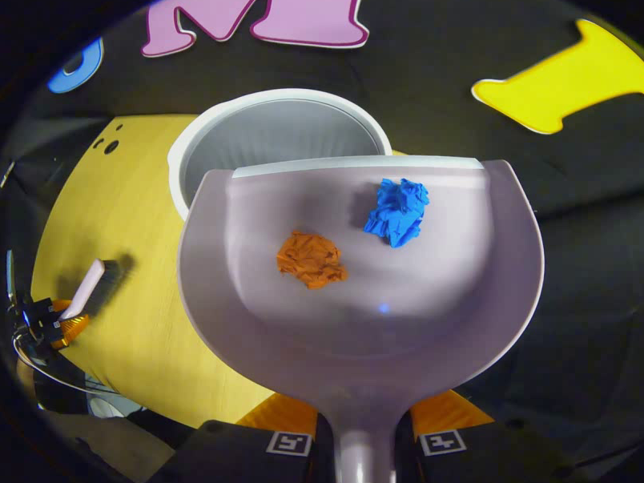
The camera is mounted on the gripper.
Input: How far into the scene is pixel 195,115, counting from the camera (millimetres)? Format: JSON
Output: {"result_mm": 554}
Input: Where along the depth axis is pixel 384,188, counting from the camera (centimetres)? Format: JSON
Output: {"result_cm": 14.4}
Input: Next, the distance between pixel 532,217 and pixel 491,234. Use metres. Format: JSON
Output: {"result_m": 0.033}
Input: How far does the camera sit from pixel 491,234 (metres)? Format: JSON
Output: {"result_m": 0.134}
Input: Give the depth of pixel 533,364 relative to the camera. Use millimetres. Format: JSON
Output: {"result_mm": 447}
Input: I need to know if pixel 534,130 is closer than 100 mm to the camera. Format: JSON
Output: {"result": false}
